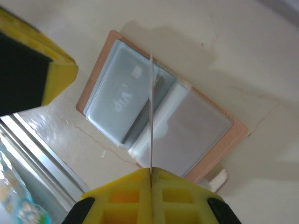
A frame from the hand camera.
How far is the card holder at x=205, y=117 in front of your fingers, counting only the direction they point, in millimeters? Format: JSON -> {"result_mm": 70}
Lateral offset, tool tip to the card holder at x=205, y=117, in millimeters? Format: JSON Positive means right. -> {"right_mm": 47}
